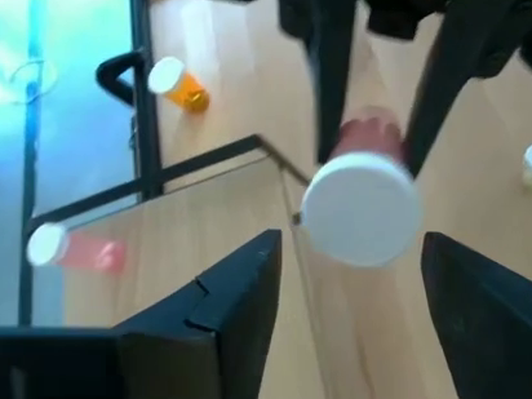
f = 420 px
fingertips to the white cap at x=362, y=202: 0.7 in
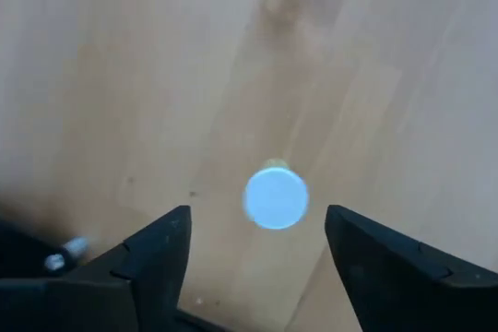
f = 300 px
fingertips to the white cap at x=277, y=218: 0.5 in
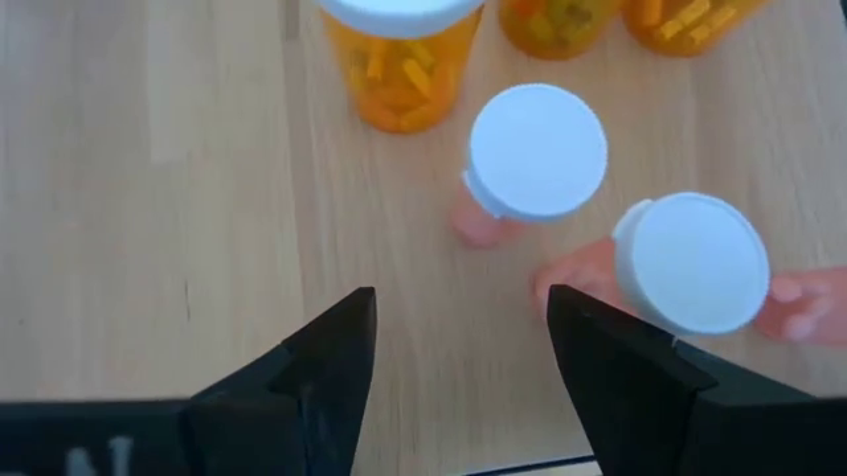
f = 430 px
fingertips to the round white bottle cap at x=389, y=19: 2.7 in
